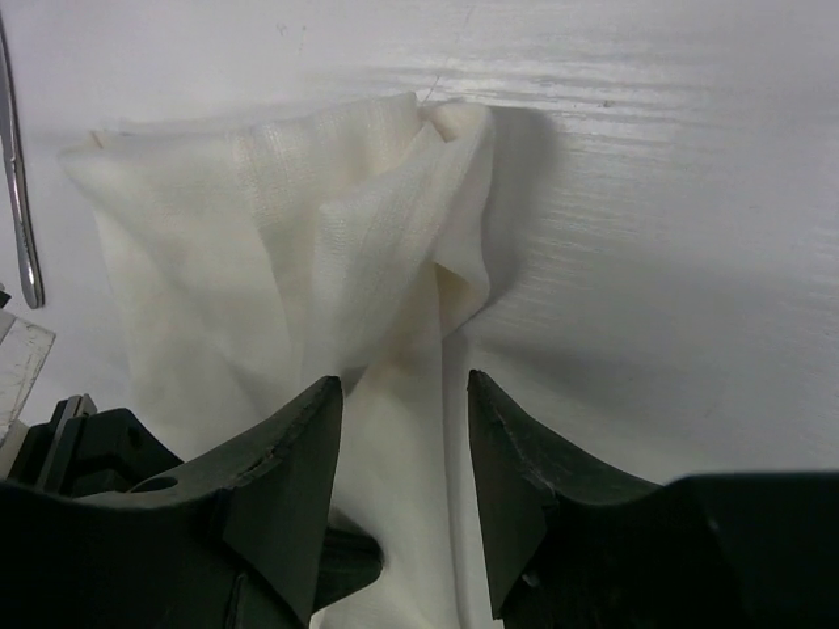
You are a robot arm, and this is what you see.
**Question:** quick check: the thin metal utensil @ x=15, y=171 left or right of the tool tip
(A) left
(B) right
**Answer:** A

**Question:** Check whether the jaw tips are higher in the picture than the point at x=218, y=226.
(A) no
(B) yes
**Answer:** A

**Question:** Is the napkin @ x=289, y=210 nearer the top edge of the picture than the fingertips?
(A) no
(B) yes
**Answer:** B

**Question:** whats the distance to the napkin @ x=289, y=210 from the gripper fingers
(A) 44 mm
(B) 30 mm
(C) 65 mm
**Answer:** C

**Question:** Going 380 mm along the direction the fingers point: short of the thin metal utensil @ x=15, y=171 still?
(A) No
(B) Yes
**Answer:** A

